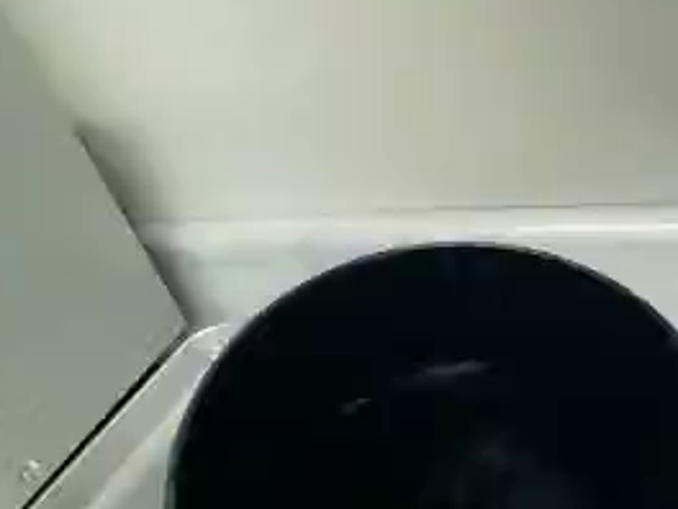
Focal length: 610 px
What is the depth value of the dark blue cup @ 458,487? I'd say 149 millimetres.
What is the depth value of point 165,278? I'd say 596 millimetres.
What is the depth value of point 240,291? I'd say 565 millimetres.
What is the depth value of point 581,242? I'd say 411 millimetres.
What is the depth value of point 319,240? I'd say 506 millimetres.
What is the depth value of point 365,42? I'd say 436 millimetres.
